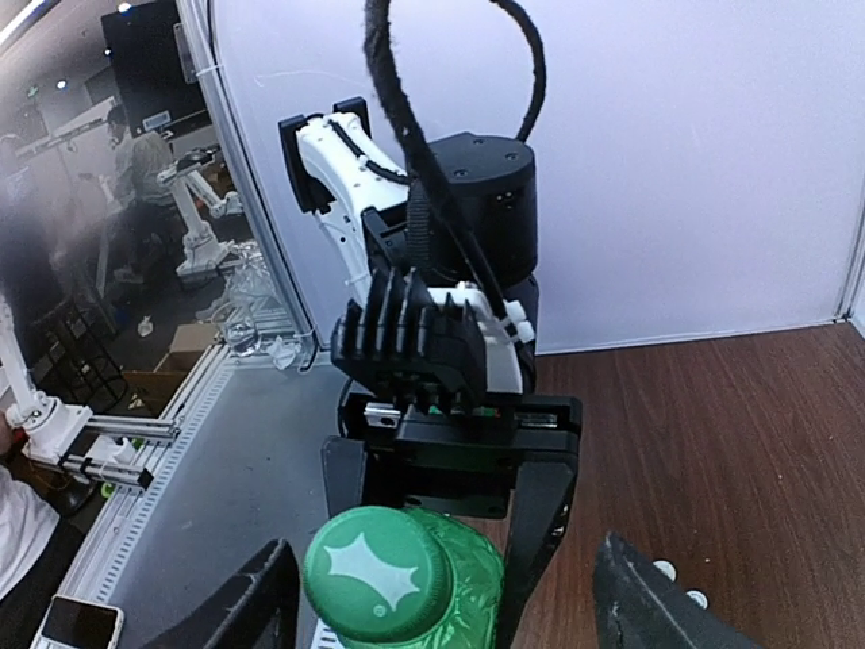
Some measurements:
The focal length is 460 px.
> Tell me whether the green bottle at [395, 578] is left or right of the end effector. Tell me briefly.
Relative to my fingers, the green bottle at [395, 578] is on my left.
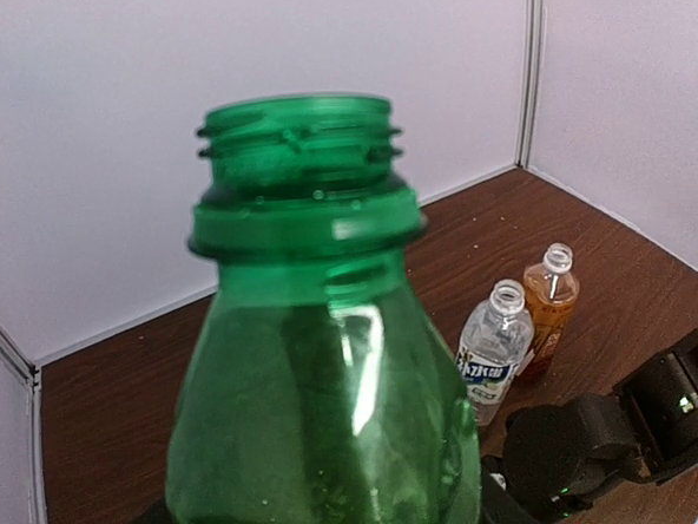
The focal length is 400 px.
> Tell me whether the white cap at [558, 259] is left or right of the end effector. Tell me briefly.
Relative to my fingers, the white cap at [558, 259] is on my right.
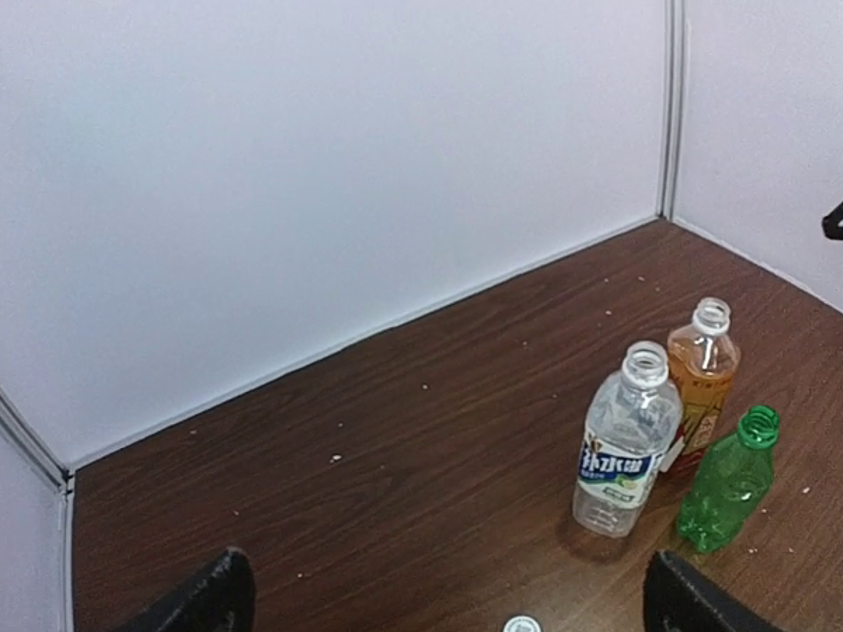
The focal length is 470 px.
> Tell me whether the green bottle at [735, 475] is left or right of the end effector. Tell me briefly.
Relative to my fingers, the green bottle at [735, 475] is on my right.
